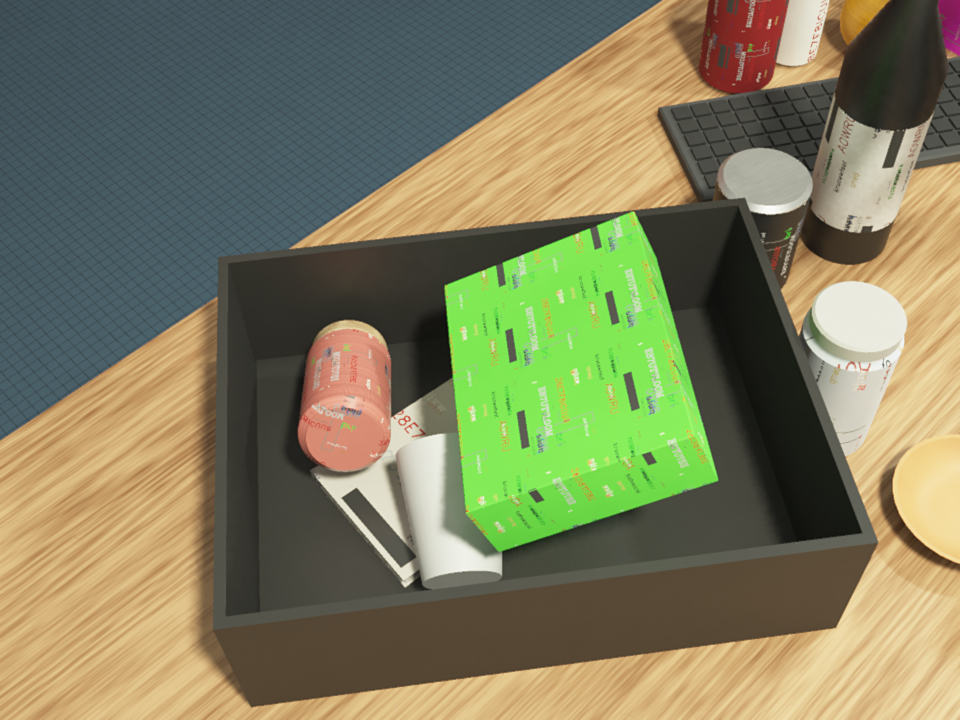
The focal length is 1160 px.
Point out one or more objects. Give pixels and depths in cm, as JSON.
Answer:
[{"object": "box", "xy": [571, 387], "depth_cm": 72.8}, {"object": "cup", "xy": [443, 516], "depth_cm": 77.7}]

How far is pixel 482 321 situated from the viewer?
79.8 cm

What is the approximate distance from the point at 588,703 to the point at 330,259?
368mm

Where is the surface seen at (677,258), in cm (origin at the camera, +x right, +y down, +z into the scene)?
(15.6, -8.0, 91.5)

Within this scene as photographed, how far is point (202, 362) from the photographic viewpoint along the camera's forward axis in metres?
0.951

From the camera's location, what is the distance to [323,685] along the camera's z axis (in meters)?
0.757

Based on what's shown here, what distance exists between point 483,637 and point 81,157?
1.905 m

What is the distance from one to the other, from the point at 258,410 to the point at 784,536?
0.413 m

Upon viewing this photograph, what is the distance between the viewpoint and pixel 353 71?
2.496 m

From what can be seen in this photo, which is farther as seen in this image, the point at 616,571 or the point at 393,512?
the point at 393,512

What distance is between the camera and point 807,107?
3.603 feet

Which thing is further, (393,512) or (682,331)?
(682,331)

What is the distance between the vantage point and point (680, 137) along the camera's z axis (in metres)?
1.082

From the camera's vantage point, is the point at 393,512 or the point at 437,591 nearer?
the point at 437,591

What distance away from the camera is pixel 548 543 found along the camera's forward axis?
0.835 meters

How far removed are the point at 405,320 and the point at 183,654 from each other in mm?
307

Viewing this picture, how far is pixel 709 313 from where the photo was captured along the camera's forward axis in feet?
3.162

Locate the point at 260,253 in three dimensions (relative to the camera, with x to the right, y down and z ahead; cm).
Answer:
(-16.3, -7.9, 85.9)
